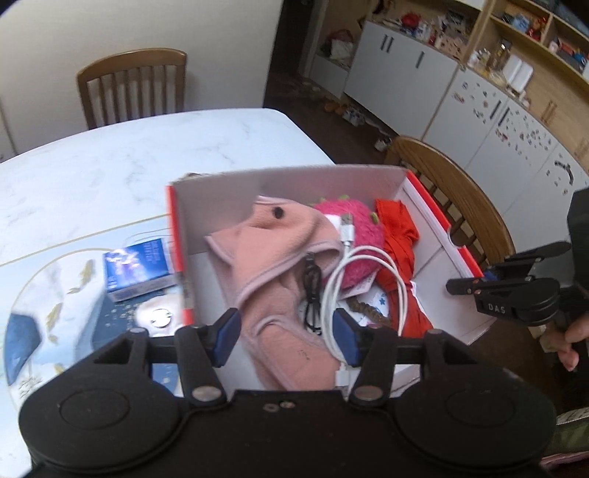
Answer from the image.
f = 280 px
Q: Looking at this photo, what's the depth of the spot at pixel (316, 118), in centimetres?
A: approximately 204.3 cm
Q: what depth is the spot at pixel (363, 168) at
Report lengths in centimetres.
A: approximately 27.3 cm
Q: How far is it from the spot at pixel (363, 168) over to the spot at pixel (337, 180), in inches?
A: approximately 1.2 in
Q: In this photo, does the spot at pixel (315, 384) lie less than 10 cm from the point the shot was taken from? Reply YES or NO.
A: NO
